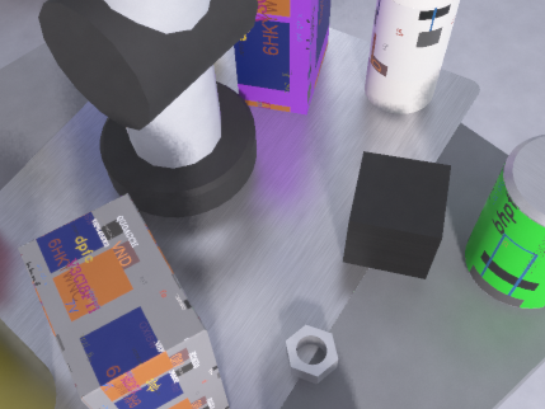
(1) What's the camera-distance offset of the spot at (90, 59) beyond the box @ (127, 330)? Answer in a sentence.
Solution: The depth gap between the box @ (127, 330) and the farther spot at (90, 59) is 9.7 centimetres.
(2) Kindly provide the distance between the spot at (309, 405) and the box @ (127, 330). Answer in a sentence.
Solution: The Euclidean distance from the spot at (309, 405) to the box @ (127, 330) measures 18.4 centimetres.
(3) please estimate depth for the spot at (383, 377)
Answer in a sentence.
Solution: The camera sees the spot at (383, 377) at a depth of 44.2 centimetres.
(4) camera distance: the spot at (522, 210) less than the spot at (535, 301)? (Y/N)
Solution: Y.
